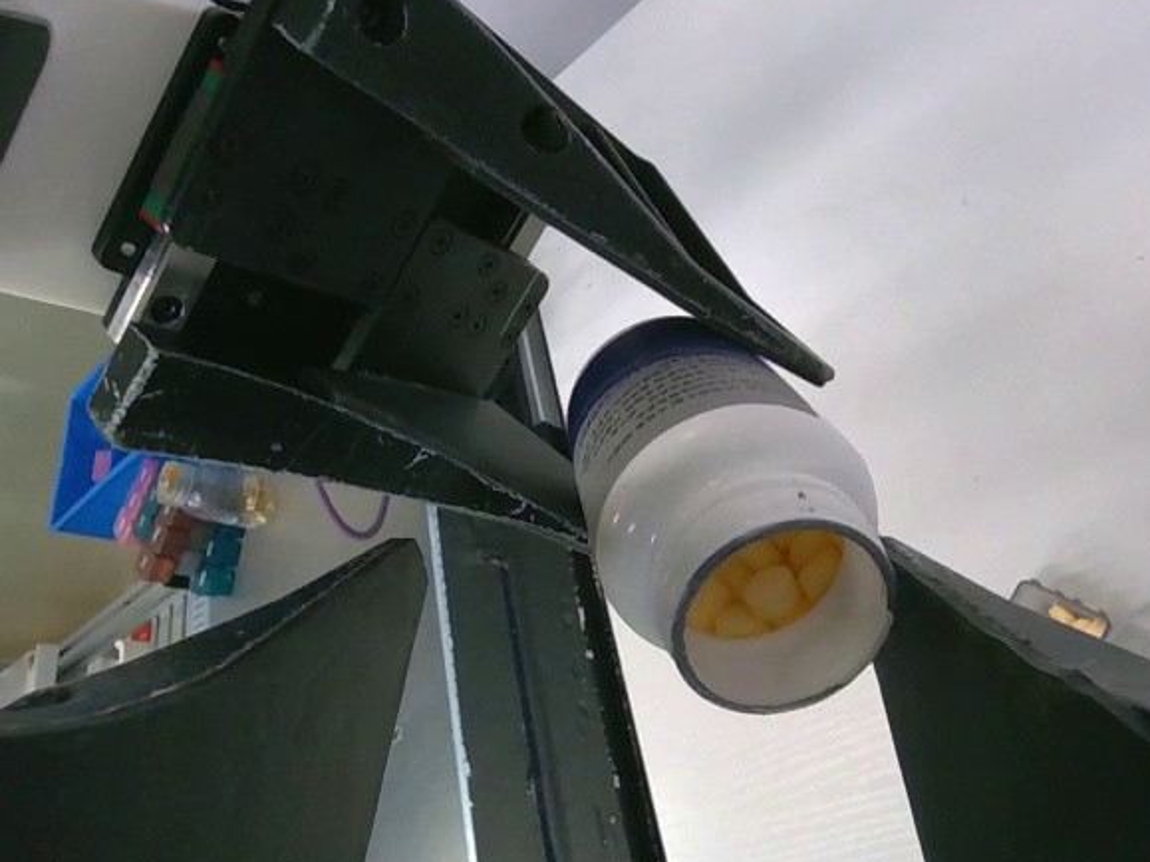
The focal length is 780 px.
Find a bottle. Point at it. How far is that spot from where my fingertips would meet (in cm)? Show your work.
Where the fingertips would meet: pixel (638, 551), depth ≈ 14.9 cm
Bottle: pixel (729, 507), depth ≈ 12.0 cm
Forward = object depth − fingertip depth = 12.0 − 14.9 = -2.9 cm
Right of the fingertips ≈ 1.4 cm
Down from the fingertips ≈ -1.0 cm
Total distance = √(forward² + right² + down²) = √((-2.9)² + 1.4² + (-1.0)²) = 3.4 cm
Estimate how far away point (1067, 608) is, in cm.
32.9
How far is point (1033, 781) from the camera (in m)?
0.08
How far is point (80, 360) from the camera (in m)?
1.03
